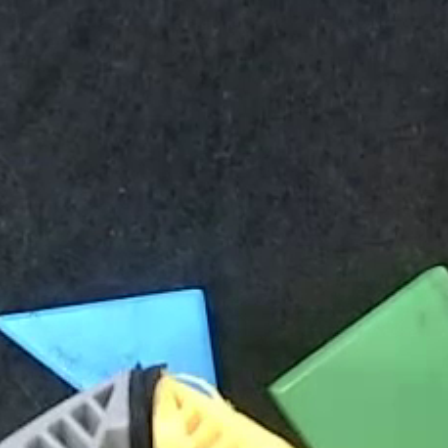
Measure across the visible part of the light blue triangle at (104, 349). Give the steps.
Real span ≈ 2.8 cm
Opposite edges: (35, 359), (209, 335)
Apparent span = √((209 - 35)² + (359 - 335)²) = 176 px
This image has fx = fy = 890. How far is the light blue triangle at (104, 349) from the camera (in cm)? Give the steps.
Distance from the camera = focal length · real span / apparent span = 890 · 2.8 / 176 = 14.2 cm
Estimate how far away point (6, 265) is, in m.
0.149
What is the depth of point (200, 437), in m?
0.109
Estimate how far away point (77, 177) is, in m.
0.151
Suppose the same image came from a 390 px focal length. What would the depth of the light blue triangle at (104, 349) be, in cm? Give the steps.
Distance from the camera = focal length · real span / apparent span = 390 · 2.8 / 176 = 6.2 cm
